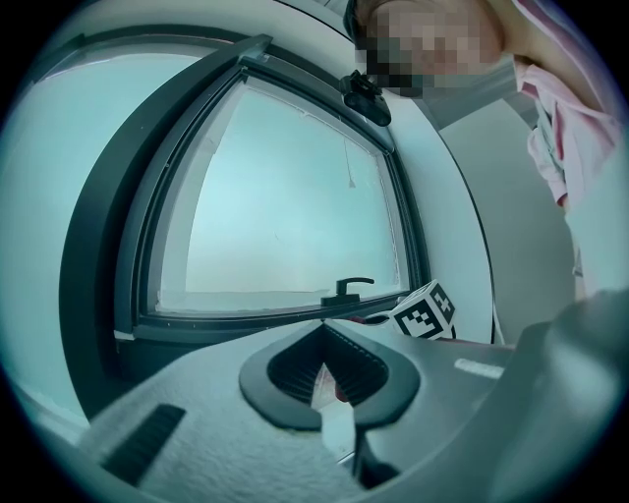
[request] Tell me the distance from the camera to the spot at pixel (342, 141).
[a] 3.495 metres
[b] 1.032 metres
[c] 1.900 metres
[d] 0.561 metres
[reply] d
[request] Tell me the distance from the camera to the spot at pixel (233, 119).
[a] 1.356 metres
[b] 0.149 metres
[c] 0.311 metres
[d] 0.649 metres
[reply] c
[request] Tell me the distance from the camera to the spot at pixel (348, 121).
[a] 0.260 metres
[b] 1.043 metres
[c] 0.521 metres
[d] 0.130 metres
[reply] c
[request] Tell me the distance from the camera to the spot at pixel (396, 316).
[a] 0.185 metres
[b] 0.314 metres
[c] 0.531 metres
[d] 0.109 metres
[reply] a
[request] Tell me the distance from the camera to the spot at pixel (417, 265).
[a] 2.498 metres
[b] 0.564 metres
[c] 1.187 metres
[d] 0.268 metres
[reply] b
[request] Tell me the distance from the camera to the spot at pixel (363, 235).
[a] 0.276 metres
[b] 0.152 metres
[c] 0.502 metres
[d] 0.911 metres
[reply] c
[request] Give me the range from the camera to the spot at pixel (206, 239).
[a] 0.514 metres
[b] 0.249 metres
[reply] b
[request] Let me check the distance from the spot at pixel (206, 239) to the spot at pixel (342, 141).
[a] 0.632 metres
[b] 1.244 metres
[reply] a
